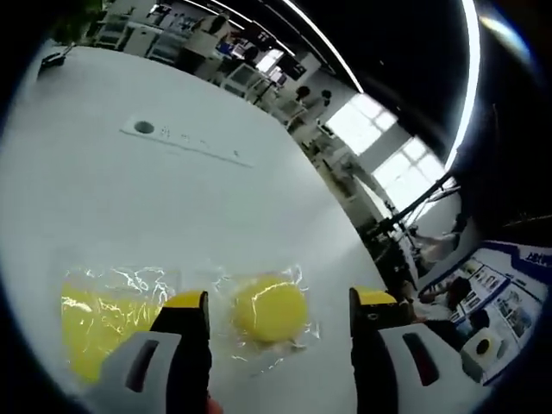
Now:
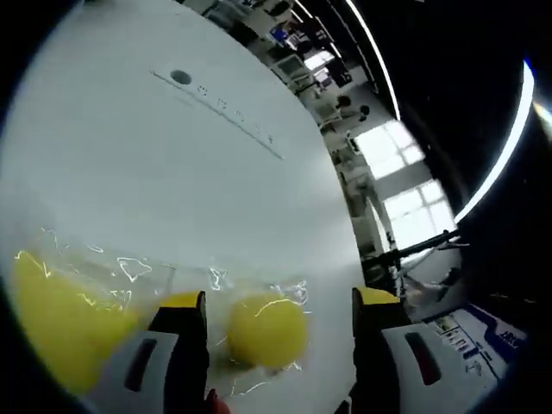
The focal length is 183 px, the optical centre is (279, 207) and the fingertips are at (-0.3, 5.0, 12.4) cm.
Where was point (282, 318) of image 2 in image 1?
[281, 300]
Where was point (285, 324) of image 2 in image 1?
[284, 305]
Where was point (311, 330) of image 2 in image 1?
[310, 305]
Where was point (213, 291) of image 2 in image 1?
[216, 286]
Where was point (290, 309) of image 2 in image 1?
[287, 291]
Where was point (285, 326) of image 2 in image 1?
[284, 307]
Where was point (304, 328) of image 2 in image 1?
[303, 305]
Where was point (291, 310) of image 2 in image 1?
[289, 292]
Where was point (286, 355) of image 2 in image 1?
[290, 333]
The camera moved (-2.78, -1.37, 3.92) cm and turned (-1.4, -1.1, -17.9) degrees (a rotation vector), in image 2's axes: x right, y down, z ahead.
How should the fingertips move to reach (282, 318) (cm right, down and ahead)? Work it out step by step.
In image 1: (281, 300)
Lens distortion: too large to triangulate
Depth ≈ 14.4 cm
Right of the camera ≈ 0.3 cm
Down from the camera ≈ 10.1 cm
Offset = (right, down, depth) - fingertips = (0.3, 10.1, 14.4) - (-0.3, 5.0, 12.4) = (0.6, 5.1, 2.0) cm
Between the fingers? no
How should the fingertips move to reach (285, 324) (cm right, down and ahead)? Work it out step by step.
In image 1: (284, 305)
Lens distortion: too large to triangulate
Depth ≈ 14.4 cm
Right of the camera ≈ 0.5 cm
Down from the camera ≈ 10.8 cm
Offset = (right, down, depth) - fingertips = (0.5, 10.8, 14.4) - (-0.3, 5.0, 12.4) = (0.8, 5.8, 2.0) cm
Between the fingers? no
